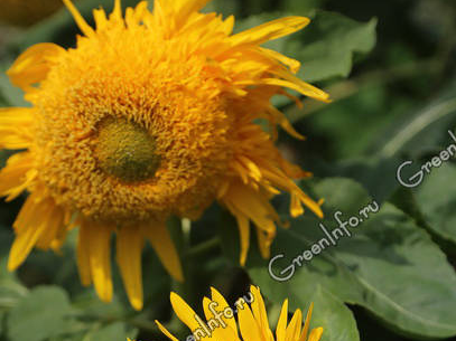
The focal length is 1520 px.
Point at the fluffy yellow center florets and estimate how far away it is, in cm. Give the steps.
Position in the image: (133, 130)
Opposite edges: (33, 101), (232, 150)
Apparent span = √((232 - 33)² + (150 - 101)²) = 205 px
True span ≈ 8.0 cm
Distance = focal length × true span / apparent span = 1520 × 8.0 / 205 = 59.3 cm
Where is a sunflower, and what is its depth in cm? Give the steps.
Position in the image: (145, 130)
Opposite edges: (17, 217), (306, 22)
Apparent span = √((306 - 17)² + (217 - 22)²) = 349 px
True span ≈ 13.6 cm
Distance = focal length × true span / apparent span = 1520 × 13.6 / 349 = 59.2 cm
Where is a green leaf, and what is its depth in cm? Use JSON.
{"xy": [368, 264], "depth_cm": 63.4}
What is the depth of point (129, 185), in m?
0.596
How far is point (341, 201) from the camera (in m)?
0.651
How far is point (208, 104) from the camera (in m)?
0.580
